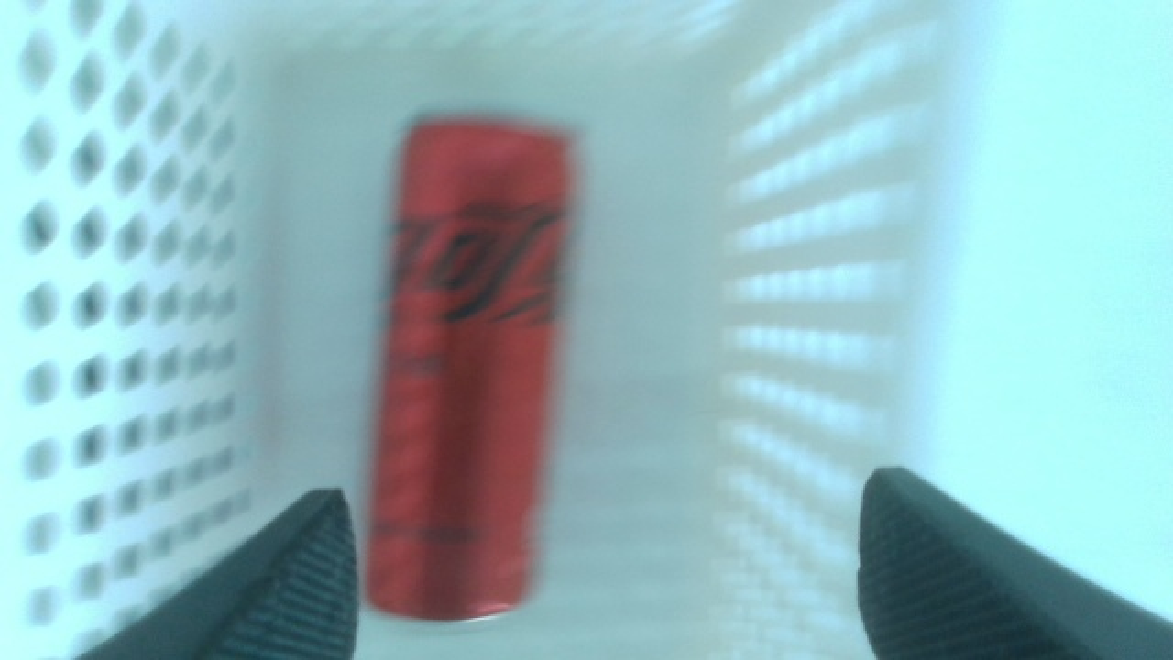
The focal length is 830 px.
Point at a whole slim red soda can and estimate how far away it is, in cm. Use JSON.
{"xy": [464, 358], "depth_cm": 21.3}
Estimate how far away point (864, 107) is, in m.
0.21
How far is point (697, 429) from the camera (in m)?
0.27
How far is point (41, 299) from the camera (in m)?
0.16
